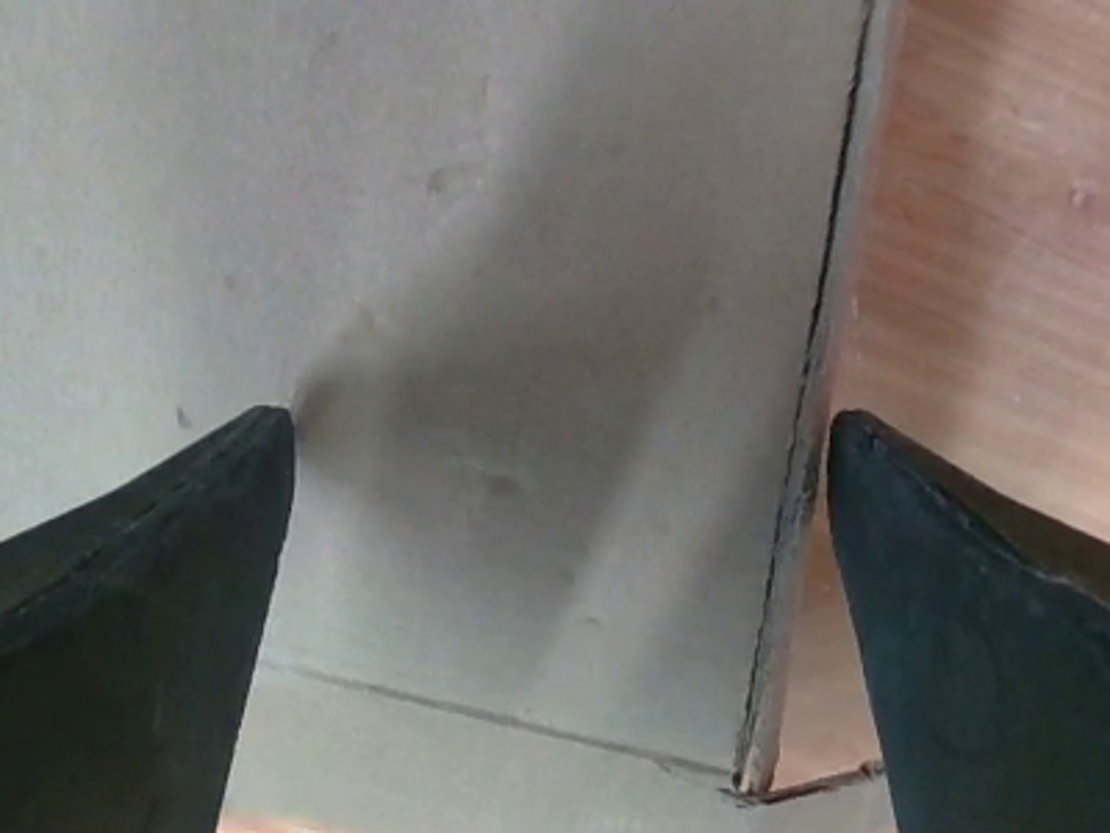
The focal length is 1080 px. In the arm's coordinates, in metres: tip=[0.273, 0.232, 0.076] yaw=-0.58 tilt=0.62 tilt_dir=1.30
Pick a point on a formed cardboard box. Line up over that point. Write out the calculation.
Formed cardboard box: at (348, 26)
Where the gripper would land: (520, 432)
Gap right in the picture ≈ -0.021 m
Gap up in the picture ≈ 0.054 m
Picture right, in the arm's axes = (cos(yaw), sin(yaw)) = (cos(-0.58), sin(-0.58)) = (0.836, -0.548)
Picture up, in the arm's axes = (-sin(yaw), cos(yaw)) = (0.548, 0.836)
Move = gap right * picture right + gap up * picture up = -0.021 * (0.836, -0.548) + 0.054 * (0.548, 0.836) = (0.012, 0.057) m
Target = tip + move = (0.273, 0.232) + (0.012, 0.057) = (0.285, 0.289) m
Distance to move = sqrt(0.012^2 + 0.057^2) = 0.058 m
Lined up already (within 0.02 m)? 0.058 >= 0.02, so no
